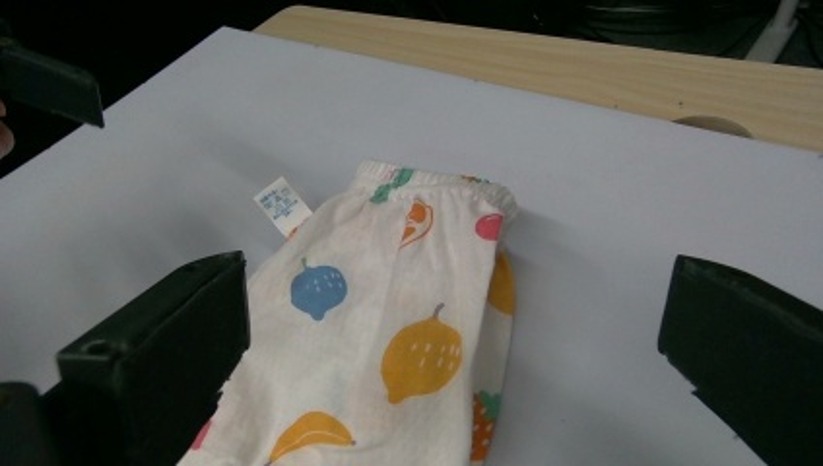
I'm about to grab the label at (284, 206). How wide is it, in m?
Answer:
0.02 meters.
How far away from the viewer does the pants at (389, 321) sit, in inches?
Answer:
7 inches.
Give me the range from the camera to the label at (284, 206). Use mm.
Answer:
246 millimeters.
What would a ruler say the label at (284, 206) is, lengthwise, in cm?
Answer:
3 centimeters.
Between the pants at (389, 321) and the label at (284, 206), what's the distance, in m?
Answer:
0.11 meters.
